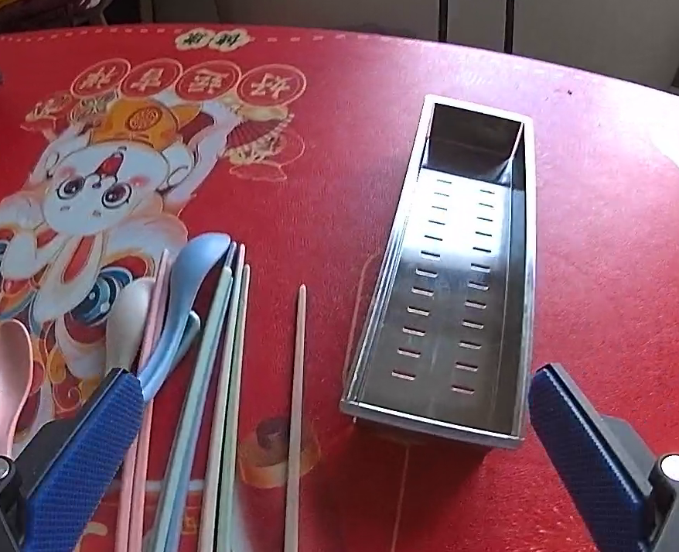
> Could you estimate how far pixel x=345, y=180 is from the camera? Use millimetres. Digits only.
388
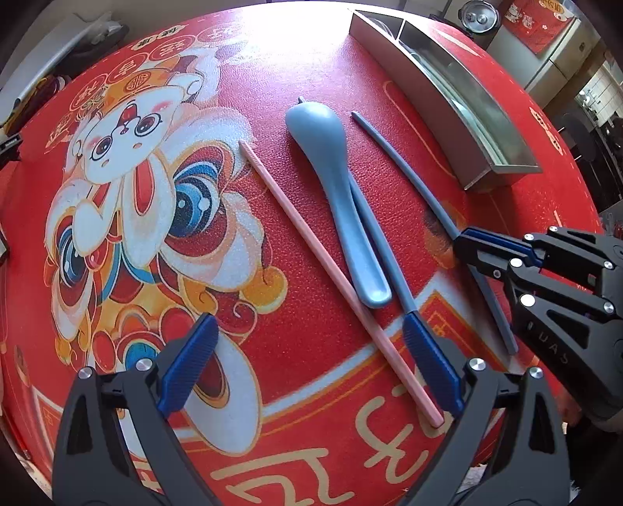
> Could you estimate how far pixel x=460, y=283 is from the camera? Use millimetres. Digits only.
137
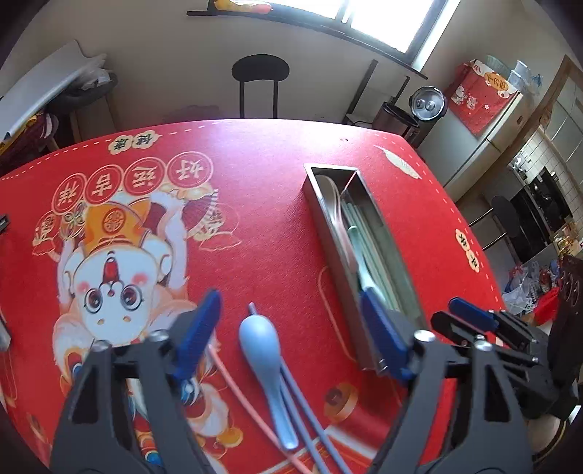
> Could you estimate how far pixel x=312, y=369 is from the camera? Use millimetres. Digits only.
209
